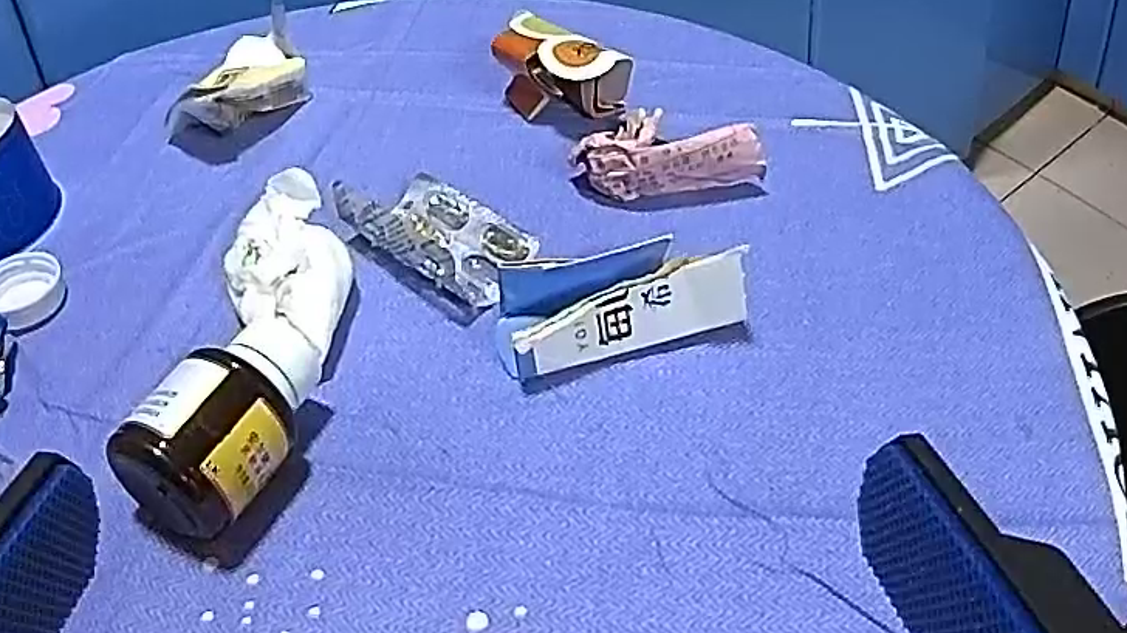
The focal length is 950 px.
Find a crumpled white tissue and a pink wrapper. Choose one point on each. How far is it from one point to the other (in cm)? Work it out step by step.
Crumpled white tissue: pixel (294, 270), depth ~ 33.6 cm
Pink wrapper: pixel (674, 161), depth ~ 36.7 cm
Offset in the image plane ~ 14.7 cm
Depth offset = 36.7 - 33.6 = 3.1 cm
Distance = sqrt(offset in the image plane**2 + depth offset**2) = sqrt(14.7**2 + 3.1**2) = 15.0 cm
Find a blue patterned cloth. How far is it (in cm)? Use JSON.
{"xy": [635, 602], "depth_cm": 23.8}
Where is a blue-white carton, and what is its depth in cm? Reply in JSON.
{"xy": [620, 316], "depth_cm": 30.6}
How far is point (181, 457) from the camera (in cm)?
24.6
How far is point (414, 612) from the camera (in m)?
0.244
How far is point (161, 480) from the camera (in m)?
0.246
